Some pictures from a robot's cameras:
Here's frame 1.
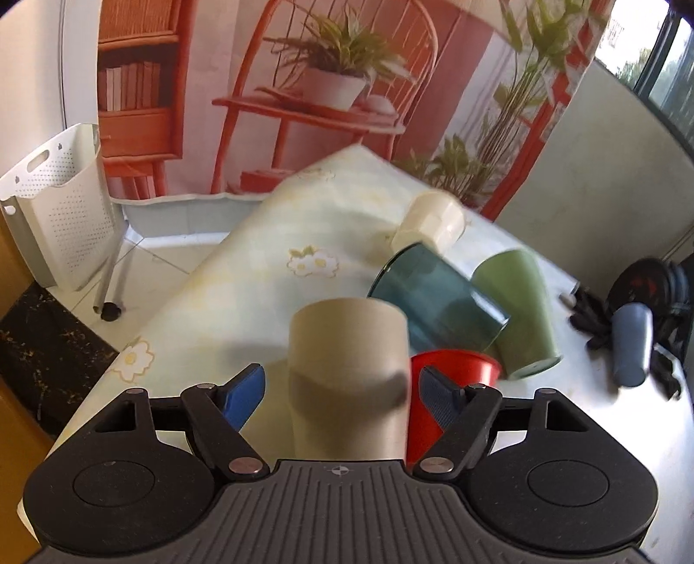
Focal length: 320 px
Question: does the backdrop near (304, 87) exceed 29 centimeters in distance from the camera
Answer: yep

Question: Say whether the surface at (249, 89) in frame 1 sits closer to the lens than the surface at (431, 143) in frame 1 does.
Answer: yep

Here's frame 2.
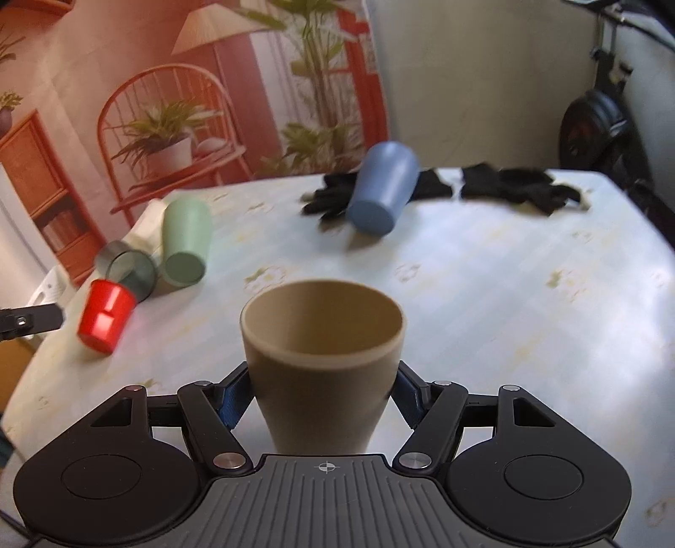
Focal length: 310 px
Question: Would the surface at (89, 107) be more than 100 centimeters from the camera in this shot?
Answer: nope

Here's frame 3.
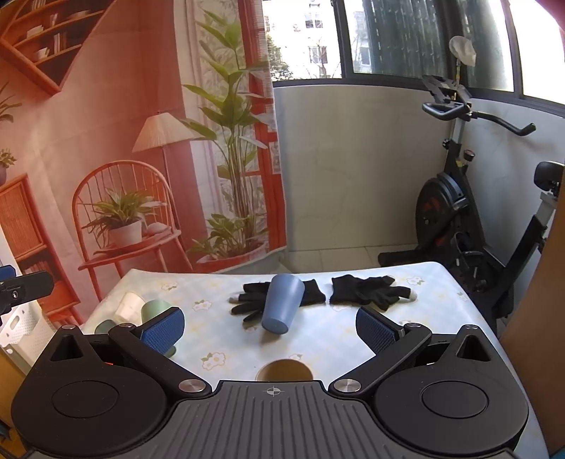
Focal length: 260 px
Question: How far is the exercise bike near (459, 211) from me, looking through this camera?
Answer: Roughly 90.3 centimeters.

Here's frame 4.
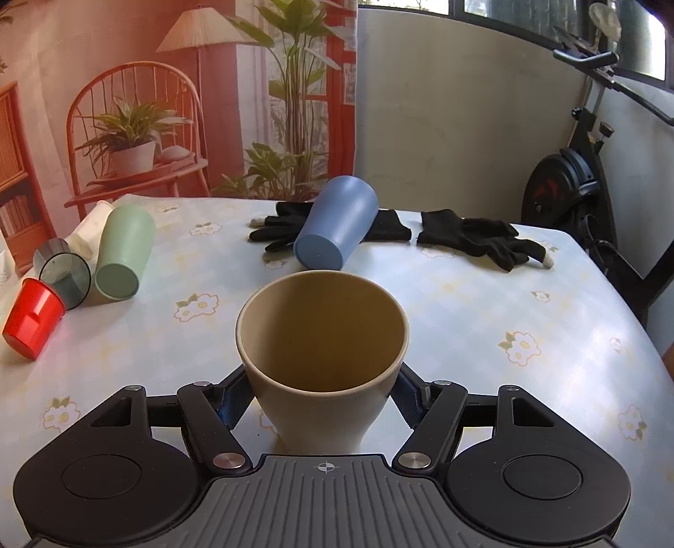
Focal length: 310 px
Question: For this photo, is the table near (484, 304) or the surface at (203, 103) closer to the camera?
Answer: The table near (484, 304) is closer.

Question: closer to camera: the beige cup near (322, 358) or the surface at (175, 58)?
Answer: the beige cup near (322, 358)

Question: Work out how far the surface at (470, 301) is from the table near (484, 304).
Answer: Close to 1.5 centimeters.

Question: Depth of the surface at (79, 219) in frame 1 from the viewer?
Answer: Depth: 57.4 centimeters.

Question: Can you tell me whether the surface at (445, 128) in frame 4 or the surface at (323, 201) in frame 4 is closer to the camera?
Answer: The surface at (323, 201) in frame 4, I think.

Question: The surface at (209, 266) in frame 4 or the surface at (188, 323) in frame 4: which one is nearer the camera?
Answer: I'd say the surface at (188, 323) in frame 4.

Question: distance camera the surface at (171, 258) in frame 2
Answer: 31.1 centimeters or so.

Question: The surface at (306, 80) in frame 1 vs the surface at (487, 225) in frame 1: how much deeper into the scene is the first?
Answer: Estimated 13.5 centimeters.

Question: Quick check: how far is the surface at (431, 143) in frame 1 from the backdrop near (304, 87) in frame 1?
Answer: 36.7 centimeters or so.

